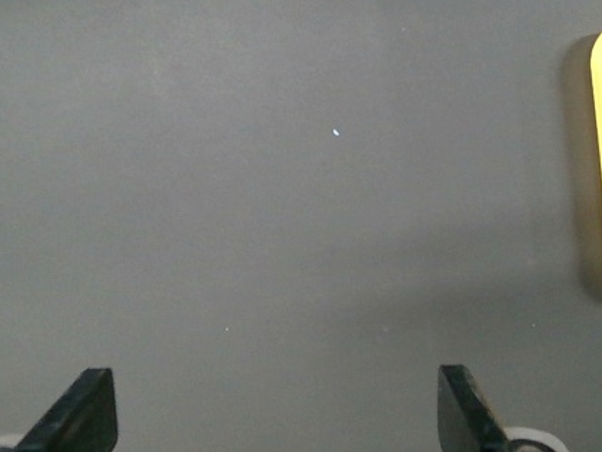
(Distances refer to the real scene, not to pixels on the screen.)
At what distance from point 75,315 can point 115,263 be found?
71 millimetres

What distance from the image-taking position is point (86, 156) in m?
0.547

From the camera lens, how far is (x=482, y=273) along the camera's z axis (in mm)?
550

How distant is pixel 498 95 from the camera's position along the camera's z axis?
0.515 m

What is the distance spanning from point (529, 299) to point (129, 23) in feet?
1.561

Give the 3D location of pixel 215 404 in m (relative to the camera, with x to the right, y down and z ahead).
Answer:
(-0.089, 0.185, 0.591)

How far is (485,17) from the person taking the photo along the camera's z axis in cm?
50.2

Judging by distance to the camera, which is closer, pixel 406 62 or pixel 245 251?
pixel 406 62

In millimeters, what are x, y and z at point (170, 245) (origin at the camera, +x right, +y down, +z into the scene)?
(-130, 19, 561)

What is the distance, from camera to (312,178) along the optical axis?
0.540 metres

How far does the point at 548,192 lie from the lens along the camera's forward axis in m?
0.531

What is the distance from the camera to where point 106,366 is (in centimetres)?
60.5

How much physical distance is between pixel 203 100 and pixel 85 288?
0.747ft

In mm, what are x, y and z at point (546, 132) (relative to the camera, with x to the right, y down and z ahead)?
(236, -90, 520)

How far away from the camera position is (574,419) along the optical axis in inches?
22.59

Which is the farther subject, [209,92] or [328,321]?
[328,321]

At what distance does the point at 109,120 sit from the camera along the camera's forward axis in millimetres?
540

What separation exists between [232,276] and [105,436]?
415mm

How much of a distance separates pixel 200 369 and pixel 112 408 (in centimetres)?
44.4

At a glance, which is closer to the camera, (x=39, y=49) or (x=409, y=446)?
(x=39, y=49)

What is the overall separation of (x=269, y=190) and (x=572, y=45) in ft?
1.046
